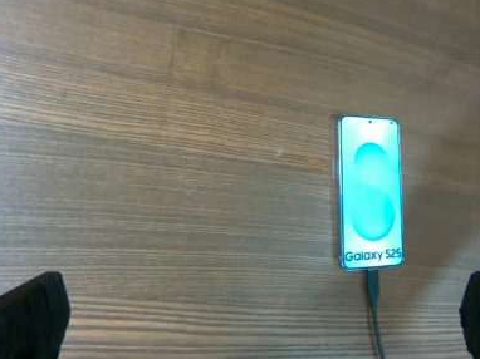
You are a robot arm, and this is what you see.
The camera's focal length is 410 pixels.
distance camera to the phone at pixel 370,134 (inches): 15.7
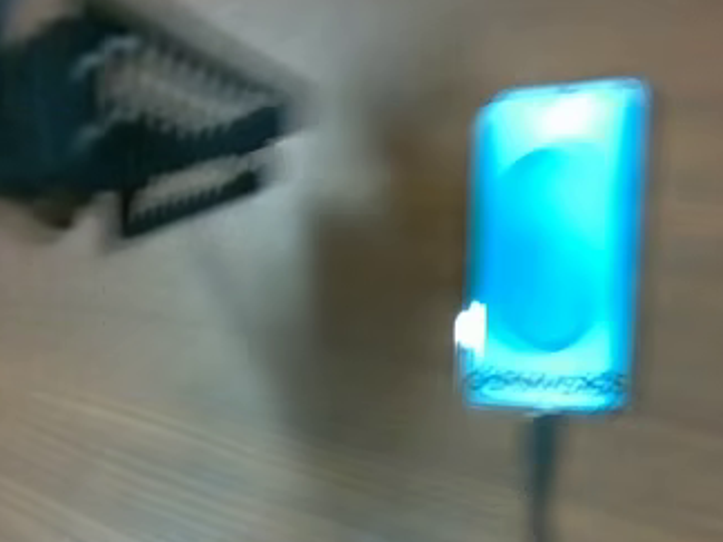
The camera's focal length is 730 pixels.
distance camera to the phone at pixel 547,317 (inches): 13.0
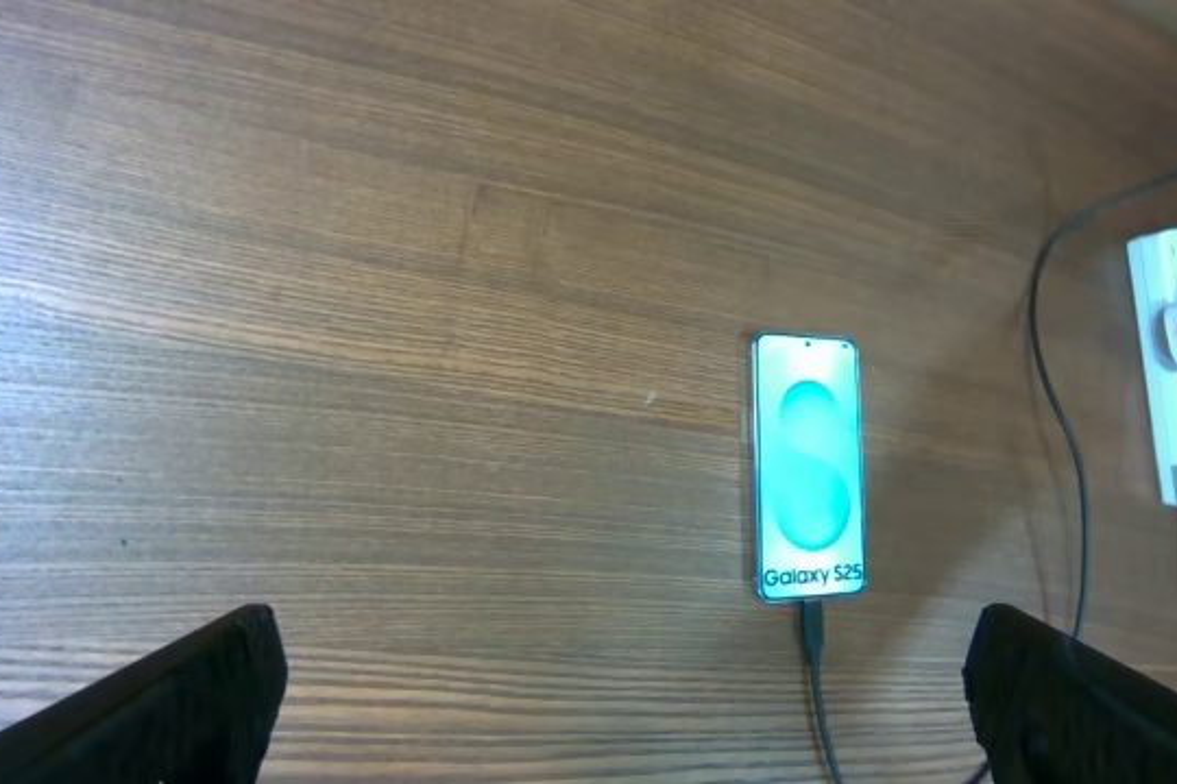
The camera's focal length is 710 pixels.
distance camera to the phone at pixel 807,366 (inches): 15.7
